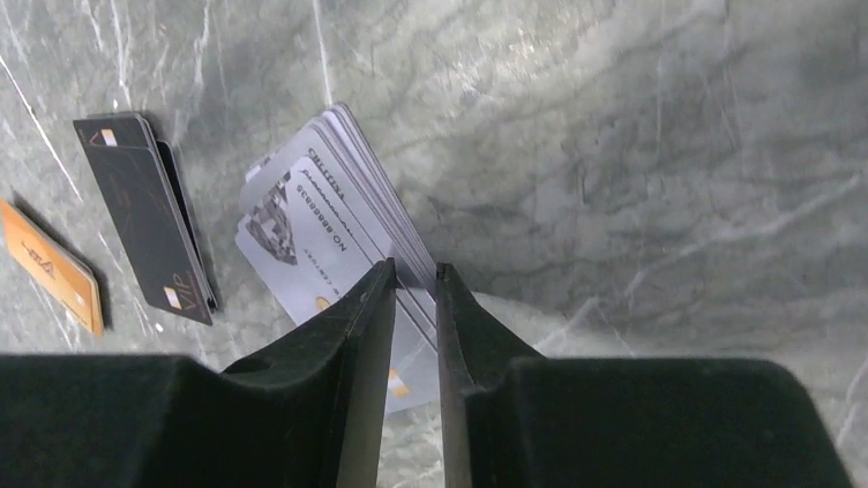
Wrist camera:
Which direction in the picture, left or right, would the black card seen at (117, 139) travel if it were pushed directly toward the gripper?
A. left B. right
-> B
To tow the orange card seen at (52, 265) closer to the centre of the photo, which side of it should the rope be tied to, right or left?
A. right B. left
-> A
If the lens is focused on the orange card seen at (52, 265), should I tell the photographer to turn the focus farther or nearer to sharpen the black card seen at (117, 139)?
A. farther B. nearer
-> B
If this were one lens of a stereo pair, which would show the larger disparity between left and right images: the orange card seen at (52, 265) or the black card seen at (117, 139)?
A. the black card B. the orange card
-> A
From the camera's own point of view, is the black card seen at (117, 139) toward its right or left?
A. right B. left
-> B
